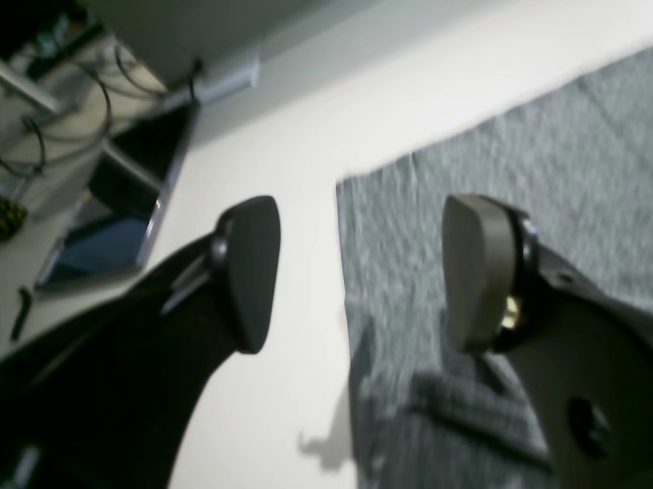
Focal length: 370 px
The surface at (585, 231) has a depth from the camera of 0.255 m.
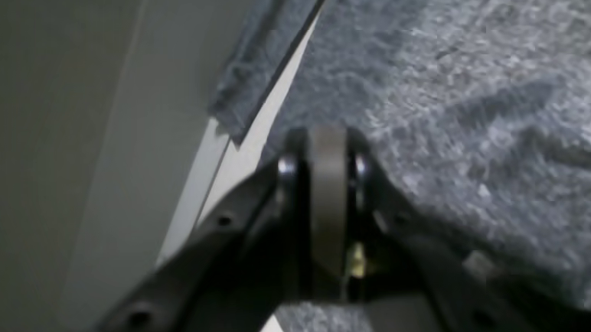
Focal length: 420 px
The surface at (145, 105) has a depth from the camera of 0.446 m.
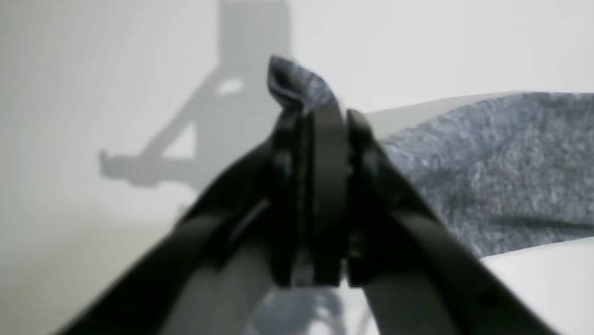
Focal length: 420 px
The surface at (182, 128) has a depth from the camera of 0.233 m.
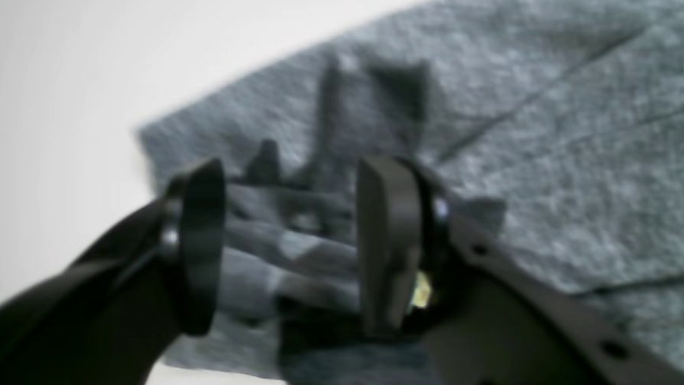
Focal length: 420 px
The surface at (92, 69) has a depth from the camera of 0.228 m.
